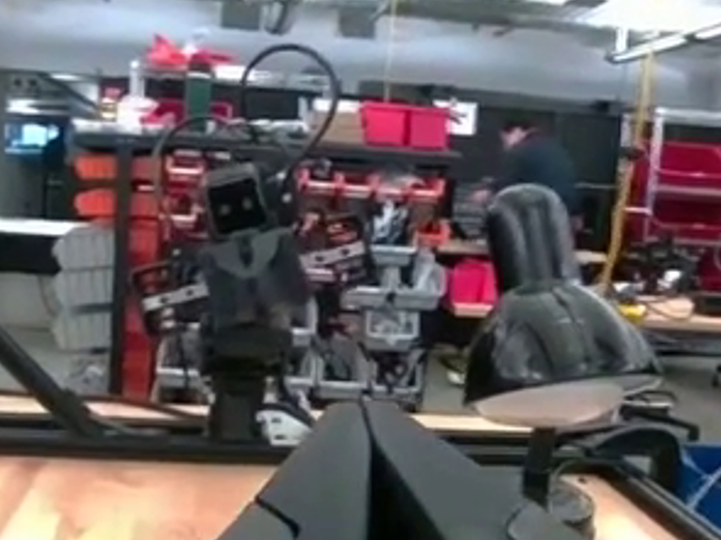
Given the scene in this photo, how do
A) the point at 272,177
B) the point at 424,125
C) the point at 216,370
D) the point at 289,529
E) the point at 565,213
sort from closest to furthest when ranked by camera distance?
the point at 289,529
the point at 565,213
the point at 272,177
the point at 216,370
the point at 424,125

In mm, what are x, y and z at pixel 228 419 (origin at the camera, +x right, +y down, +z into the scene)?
(-126, 141, 739)

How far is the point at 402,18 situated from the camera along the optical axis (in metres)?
4.803

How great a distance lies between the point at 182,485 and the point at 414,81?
4398 millimetres

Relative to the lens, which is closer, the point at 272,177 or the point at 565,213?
the point at 565,213

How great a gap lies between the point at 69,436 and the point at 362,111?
63.95 inches

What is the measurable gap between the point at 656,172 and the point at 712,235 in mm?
395

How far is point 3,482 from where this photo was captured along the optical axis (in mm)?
633

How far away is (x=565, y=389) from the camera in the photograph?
1.626 ft

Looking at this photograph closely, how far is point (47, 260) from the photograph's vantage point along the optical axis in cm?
336.1

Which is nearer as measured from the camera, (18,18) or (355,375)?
(355,375)

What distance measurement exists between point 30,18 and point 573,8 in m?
3.210

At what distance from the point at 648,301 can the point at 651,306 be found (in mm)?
107

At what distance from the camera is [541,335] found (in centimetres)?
51.1

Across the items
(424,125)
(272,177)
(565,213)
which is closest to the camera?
(565,213)

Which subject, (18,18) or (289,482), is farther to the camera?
(18,18)

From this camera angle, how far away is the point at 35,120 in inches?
180.63

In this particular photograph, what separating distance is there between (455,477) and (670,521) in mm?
681

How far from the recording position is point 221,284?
1.866 ft

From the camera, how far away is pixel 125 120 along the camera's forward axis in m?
2.448

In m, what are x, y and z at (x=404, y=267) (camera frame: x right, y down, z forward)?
(0.115, -0.006, 2.235)

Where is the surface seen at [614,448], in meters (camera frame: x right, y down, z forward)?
(0.247, 0.176, 0.803)

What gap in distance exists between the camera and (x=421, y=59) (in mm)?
4843
